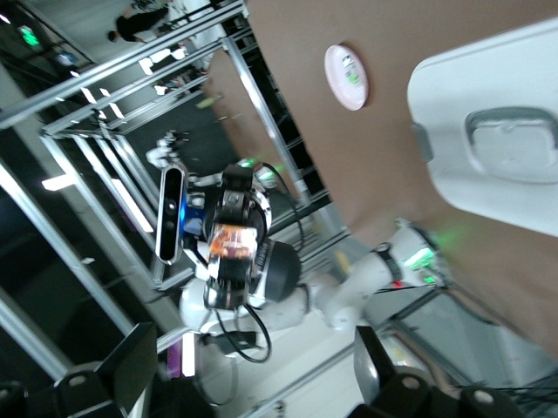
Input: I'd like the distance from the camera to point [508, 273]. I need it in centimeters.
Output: 75 centimeters
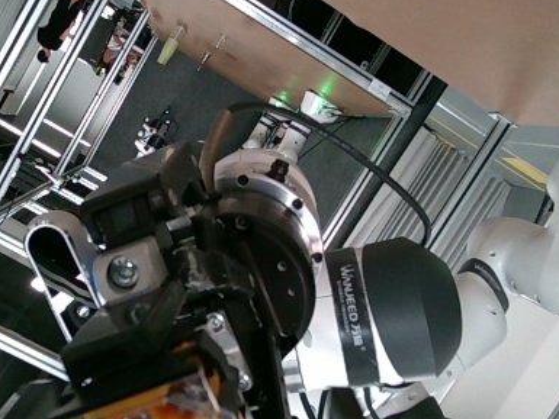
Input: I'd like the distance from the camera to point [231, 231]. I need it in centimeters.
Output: 26 centimeters
